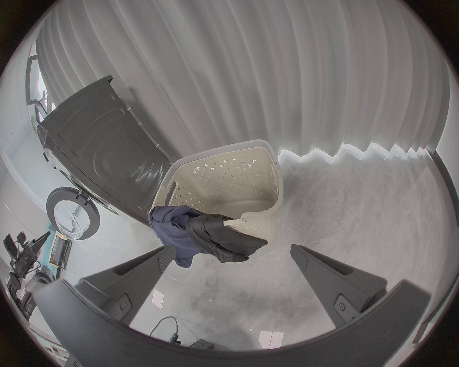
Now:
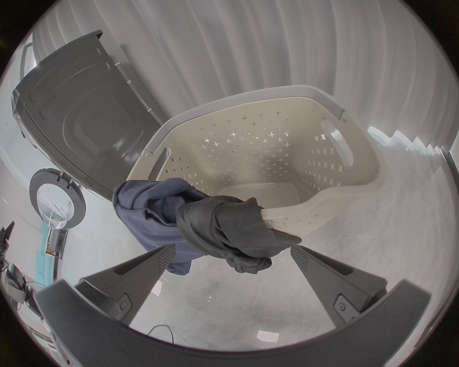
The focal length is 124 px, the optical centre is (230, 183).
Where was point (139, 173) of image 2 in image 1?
[159, 200]
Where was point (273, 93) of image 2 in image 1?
[241, 146]
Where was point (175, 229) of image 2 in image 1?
[185, 231]
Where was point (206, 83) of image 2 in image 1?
[201, 122]
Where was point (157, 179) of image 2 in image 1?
[170, 203]
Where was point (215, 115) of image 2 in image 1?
[206, 160]
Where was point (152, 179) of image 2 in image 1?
[167, 204]
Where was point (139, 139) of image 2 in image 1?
[150, 170]
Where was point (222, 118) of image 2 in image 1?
[210, 161]
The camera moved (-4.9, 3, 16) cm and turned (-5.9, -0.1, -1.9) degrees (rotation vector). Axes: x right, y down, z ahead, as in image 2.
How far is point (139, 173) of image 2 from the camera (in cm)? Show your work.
Same point in image 1: (159, 200)
Lens distortion: too large to triangulate
Depth ≈ 21.5 cm
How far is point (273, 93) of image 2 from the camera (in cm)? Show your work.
Same point in image 1: (241, 146)
Lens distortion: too large to triangulate
Depth ≈ 21.8 cm
